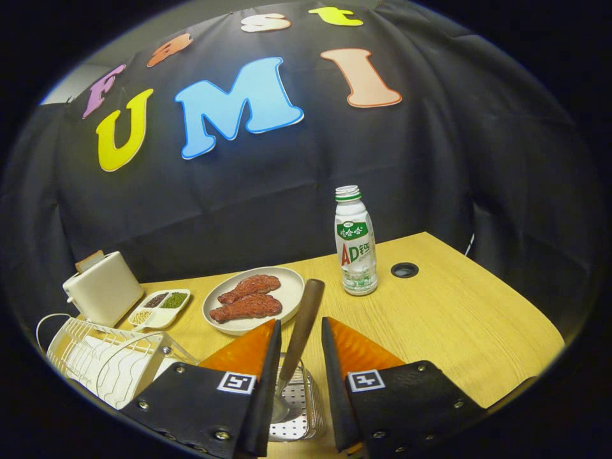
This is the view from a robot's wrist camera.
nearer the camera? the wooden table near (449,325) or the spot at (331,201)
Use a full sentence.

Checking the wooden table near (449,325) against the spot at (331,201), the one with less depth is the wooden table near (449,325).

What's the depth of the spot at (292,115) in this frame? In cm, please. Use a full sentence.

From where the picture was taken, the spot at (292,115) is about 43.1 cm away.

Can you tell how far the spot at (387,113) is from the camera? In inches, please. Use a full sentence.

Measured from the camera, the spot at (387,113) is 17.0 in away.

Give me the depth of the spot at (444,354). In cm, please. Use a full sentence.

The range from the camera to the spot at (444,354) is 15.6 cm.

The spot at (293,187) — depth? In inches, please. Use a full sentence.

Seen from the camera, the spot at (293,187) lies at a depth of 18.9 in.

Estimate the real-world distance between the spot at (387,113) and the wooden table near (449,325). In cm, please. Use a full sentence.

distance from the spot at (387,113) to the wooden table near (449,325) is roughly 54.2 cm

